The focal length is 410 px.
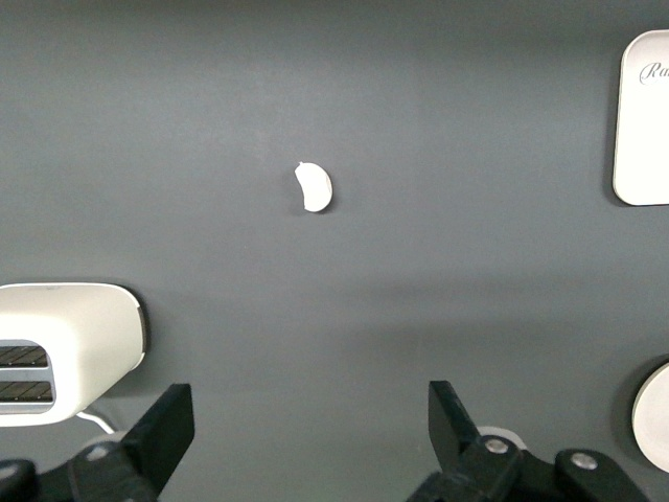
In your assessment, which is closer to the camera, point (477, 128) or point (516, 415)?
point (477, 128)

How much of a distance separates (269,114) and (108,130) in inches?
8.81

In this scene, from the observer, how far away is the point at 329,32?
0.53 metres

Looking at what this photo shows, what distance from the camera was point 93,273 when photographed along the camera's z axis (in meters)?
0.59

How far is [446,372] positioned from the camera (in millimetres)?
604

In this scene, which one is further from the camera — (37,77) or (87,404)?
(37,77)

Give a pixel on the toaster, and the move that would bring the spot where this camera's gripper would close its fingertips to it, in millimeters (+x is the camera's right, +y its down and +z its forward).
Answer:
(63, 345), offset (-287, 35, 270)

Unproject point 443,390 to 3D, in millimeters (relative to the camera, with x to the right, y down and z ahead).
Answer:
(36, 46, 139)

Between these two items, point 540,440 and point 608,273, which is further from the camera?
point 540,440

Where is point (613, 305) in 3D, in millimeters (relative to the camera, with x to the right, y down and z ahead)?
(400, 73, 583)

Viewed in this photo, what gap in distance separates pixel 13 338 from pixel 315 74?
18.42 inches

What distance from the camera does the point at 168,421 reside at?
0.424ft

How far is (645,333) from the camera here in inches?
23.22

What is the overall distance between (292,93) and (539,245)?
0.40 meters

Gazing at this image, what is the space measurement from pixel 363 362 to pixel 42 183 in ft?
1.72

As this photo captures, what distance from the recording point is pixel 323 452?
24.83 inches

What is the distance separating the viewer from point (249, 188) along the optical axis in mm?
564

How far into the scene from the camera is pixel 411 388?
610mm
